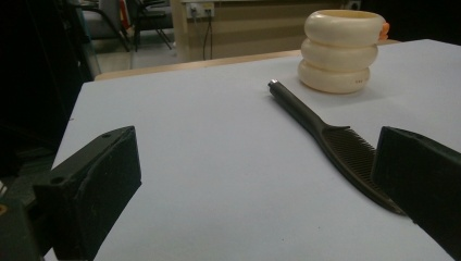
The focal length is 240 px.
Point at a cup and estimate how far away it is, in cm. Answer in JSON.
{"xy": [345, 32], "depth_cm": 28.7}
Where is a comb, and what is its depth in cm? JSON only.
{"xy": [349, 152], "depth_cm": 21.6}
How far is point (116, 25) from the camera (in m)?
2.97
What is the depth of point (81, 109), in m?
0.30
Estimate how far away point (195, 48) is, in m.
1.56
